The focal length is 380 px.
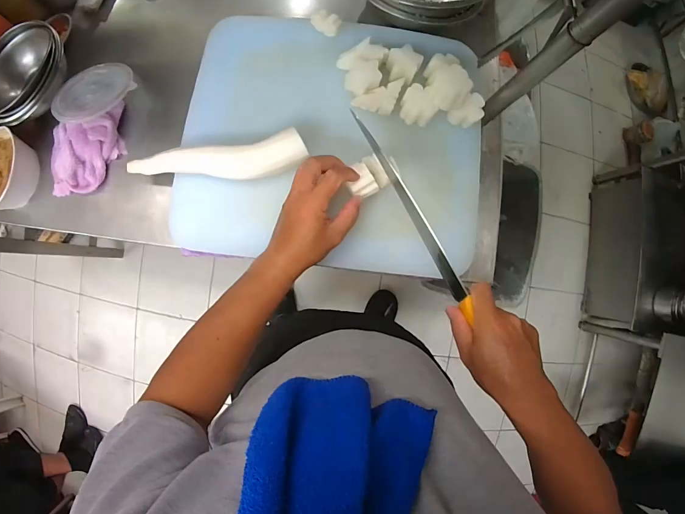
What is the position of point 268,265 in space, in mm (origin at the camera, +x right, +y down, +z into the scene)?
(-79, 9, 394)

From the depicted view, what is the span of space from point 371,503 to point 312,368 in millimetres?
189

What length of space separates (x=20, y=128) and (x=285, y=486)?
66.9 centimetres

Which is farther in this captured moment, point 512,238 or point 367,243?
point 512,238

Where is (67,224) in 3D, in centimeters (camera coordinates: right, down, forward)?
(-42.8, -4.9, 46.6)

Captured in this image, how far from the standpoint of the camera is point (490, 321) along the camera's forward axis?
0.328 meters

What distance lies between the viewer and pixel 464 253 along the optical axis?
45.0 cm

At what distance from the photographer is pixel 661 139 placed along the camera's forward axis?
125.0 cm

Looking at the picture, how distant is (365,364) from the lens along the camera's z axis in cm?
36.2

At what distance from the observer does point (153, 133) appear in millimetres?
497

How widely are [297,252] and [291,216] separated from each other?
40 millimetres

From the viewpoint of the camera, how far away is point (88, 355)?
4.224 ft

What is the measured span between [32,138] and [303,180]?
49.3cm

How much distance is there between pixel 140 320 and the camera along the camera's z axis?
129.9 centimetres

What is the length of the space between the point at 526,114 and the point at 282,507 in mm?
964

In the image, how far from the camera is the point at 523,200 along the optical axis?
0.896 m

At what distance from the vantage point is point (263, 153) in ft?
1.340

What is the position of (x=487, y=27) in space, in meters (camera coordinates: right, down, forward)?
(0.236, -0.372, 0.490)

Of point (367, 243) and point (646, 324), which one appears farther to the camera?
point (646, 324)

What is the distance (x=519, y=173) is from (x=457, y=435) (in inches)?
33.02
